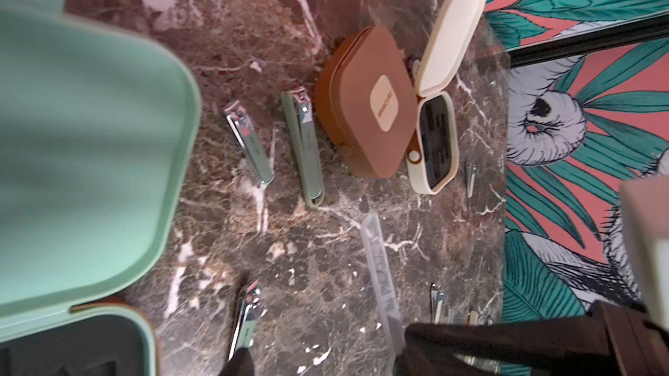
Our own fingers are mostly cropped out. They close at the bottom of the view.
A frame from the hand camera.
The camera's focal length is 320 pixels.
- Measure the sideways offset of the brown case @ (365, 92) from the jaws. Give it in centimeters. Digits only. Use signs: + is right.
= 3.5
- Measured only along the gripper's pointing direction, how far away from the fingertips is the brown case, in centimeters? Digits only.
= 21.0
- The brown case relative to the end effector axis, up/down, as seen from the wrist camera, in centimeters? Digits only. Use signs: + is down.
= -2.6
